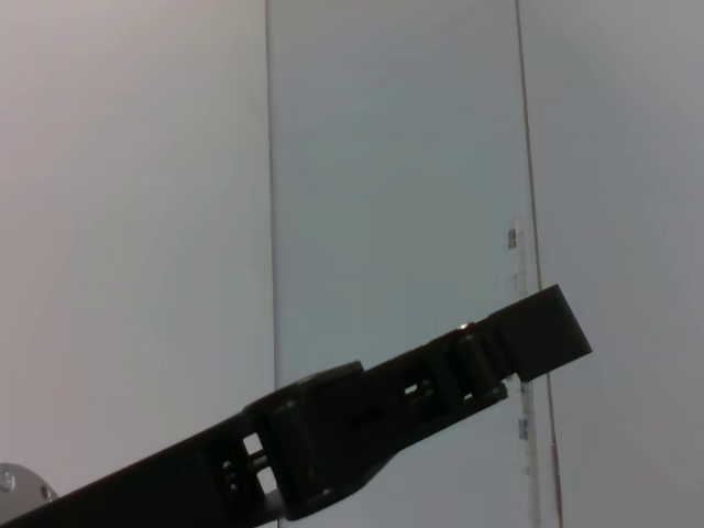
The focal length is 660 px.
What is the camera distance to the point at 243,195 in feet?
2.56

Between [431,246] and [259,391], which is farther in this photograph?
[259,391]

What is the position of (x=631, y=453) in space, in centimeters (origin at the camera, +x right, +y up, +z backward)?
(18.0, -12.4, -44.5)

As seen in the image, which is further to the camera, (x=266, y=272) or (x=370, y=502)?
(x=266, y=272)

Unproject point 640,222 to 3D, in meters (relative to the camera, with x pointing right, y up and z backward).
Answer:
(0.188, 0.029, -0.449)

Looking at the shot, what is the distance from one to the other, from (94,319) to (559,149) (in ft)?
1.51

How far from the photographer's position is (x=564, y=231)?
49.2 centimetres

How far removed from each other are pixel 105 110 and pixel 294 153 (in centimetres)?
20.4

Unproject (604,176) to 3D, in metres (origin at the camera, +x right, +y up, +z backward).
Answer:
(0.172, 0.063, -0.471)

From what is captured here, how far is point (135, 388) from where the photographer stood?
67.8 centimetres

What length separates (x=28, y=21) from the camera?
64.4 cm

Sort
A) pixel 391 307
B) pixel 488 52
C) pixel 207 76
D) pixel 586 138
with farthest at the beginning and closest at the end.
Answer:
1. pixel 207 76
2. pixel 391 307
3. pixel 488 52
4. pixel 586 138

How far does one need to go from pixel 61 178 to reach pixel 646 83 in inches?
20.60

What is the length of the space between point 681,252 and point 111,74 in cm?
56.3

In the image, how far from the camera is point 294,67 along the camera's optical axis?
0.78 metres

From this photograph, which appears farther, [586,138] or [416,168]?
[416,168]

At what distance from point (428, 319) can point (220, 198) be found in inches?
11.90

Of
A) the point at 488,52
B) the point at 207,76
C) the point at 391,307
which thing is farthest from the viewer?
the point at 207,76

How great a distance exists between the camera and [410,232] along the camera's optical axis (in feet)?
2.02

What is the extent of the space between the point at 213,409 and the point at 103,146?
29.9cm

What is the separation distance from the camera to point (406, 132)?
2.056ft

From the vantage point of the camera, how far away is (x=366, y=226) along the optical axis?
2.181ft

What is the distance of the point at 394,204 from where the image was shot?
0.64 metres
